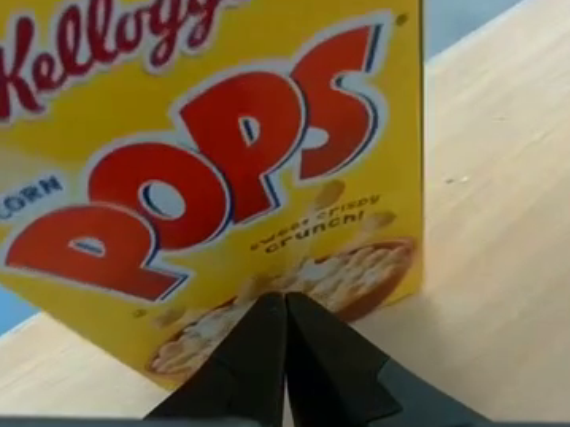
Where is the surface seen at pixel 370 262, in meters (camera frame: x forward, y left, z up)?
(0.116, -0.019, -0.011)

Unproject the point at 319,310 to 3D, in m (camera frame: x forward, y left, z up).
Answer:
(0.095, -0.006, -0.018)

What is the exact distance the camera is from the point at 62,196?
6.9cm

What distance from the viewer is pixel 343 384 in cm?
6.8

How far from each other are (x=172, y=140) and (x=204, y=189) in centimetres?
1.1

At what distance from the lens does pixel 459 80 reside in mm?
171

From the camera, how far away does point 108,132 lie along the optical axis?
0.07m

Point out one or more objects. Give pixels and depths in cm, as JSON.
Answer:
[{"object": "yellow box", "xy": [205, 161], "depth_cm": 7.6}]

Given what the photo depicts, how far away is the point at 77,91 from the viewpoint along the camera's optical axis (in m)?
0.06

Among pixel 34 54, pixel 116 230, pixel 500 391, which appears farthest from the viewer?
pixel 500 391

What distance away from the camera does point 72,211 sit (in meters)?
0.07

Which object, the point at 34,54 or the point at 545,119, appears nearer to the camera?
the point at 34,54

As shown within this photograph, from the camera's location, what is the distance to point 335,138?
0.08 metres

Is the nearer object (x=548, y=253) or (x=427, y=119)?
(x=548, y=253)

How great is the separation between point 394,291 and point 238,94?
79 millimetres

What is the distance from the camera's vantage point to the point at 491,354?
0.12m

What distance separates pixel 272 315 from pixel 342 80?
1.66 inches
